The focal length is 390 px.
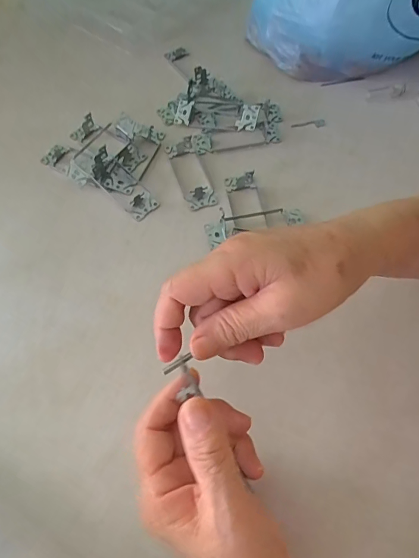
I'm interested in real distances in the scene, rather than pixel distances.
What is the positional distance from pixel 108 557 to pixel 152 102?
1.646 ft

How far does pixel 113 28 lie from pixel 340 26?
0.317 metres

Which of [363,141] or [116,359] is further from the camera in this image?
[363,141]

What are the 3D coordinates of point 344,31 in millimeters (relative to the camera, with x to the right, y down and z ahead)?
(169, -309, 491)

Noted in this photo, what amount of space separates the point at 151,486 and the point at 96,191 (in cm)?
32.3

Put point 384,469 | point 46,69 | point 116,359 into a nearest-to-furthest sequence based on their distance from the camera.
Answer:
point 384,469 → point 116,359 → point 46,69

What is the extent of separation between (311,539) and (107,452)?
170 mm

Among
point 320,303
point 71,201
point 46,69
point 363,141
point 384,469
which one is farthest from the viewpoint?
point 46,69

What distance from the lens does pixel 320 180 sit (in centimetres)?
47.0

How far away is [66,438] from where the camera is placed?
12.86 inches

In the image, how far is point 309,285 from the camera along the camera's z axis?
227 mm

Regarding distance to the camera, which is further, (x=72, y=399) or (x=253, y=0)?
(x=253, y=0)

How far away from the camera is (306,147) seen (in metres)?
0.484

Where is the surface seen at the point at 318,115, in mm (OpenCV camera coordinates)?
(141, -211, 508)

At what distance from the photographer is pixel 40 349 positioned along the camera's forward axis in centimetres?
36.6

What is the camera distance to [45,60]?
0.560m

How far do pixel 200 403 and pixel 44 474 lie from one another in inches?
6.81

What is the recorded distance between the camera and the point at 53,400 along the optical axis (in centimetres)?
34.2

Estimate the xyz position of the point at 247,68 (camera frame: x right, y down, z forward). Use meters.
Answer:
(0.055, -0.300, 0.560)

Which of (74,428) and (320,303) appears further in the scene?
(74,428)

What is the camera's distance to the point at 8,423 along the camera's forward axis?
1.087 feet

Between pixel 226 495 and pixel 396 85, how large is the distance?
0.537m

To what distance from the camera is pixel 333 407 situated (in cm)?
33.7
